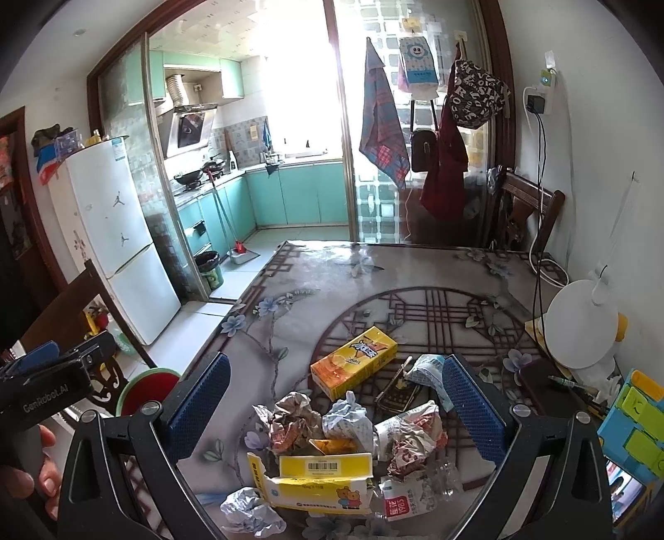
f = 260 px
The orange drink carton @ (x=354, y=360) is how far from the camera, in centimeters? That's 36.9 centimeters.
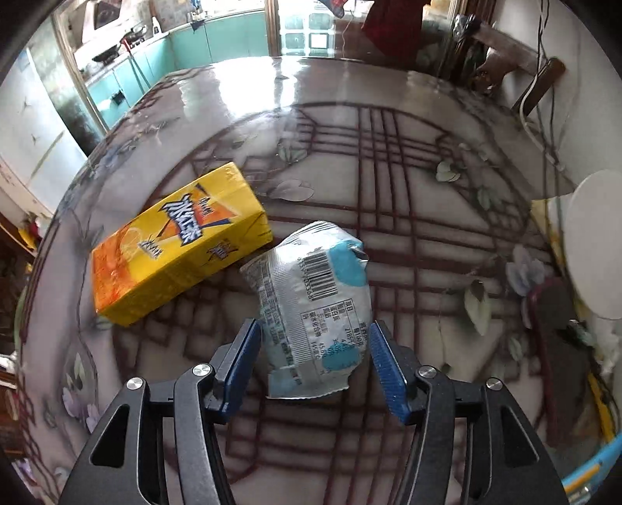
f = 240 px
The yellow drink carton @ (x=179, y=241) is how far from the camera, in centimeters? That's 12.6 centimeters.
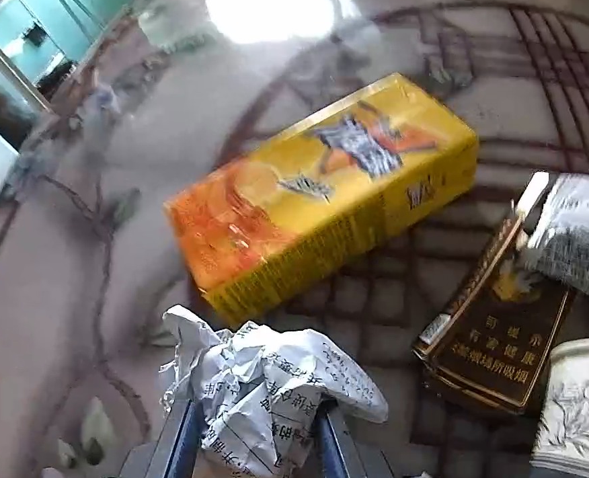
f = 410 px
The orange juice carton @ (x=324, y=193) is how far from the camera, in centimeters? That's 16.1 centimeters.
